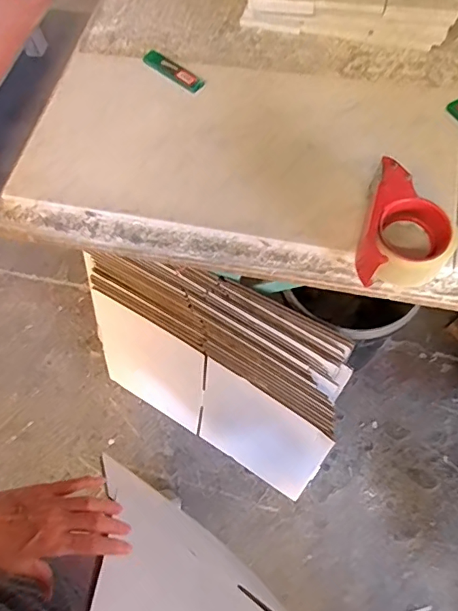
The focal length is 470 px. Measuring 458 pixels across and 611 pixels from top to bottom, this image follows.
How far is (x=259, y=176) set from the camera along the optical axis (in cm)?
65.4

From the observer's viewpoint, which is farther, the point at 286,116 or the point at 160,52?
the point at 160,52

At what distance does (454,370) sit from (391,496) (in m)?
0.397

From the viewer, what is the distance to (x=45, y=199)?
26.22 inches

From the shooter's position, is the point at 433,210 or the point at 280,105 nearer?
the point at 433,210

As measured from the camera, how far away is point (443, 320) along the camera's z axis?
4.537 feet

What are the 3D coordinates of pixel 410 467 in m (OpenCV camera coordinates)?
(0.473, 0.423, 1.212)

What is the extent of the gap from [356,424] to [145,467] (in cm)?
58.8

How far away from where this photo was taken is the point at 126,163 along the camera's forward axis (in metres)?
0.676

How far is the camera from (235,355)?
3.242 feet

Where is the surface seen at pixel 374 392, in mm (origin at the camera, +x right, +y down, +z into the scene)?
(408, 245, 1311)

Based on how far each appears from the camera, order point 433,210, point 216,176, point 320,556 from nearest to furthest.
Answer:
point 433,210, point 216,176, point 320,556

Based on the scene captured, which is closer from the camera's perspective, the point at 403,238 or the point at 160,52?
the point at 403,238

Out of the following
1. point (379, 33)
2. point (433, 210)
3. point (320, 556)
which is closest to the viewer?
point (433, 210)

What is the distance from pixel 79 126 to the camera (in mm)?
698

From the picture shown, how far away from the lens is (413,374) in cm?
133.2

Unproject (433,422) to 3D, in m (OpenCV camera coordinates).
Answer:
(0.548, 0.315, 1.256)

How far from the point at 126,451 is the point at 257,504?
38.6 centimetres

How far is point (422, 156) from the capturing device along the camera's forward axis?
2.141ft

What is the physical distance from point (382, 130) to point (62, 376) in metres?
1.120

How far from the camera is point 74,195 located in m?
0.662

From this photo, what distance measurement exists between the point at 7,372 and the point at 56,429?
0.875ft

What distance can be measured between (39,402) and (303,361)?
2.758ft
